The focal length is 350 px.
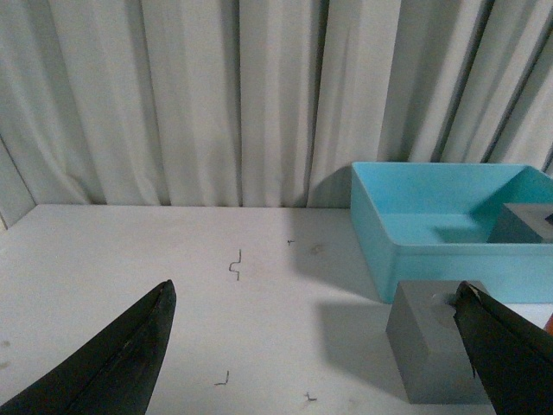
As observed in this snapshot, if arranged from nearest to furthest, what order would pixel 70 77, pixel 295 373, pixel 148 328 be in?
1. pixel 148 328
2. pixel 295 373
3. pixel 70 77

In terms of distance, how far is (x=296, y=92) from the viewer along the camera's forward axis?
528mm

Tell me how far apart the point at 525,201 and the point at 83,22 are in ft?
2.46

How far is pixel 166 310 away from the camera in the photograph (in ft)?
0.31

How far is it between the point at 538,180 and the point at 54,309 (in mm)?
750

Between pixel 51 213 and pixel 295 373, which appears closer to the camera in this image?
pixel 295 373

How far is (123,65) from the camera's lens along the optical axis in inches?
20.00

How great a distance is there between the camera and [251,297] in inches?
18.02

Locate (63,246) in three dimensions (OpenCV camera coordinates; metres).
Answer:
(-0.339, 0.054, 0.545)

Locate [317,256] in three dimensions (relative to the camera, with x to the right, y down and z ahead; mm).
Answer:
(63, 67, 532)

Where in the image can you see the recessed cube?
[433, 350]

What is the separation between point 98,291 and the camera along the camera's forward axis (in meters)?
0.47

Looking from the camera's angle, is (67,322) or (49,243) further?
(49,243)

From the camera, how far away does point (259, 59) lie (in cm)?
49.1

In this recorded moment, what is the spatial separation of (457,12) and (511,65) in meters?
0.12

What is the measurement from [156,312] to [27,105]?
61.7 cm

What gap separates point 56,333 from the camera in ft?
1.33

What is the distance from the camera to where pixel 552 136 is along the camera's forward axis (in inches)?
22.58
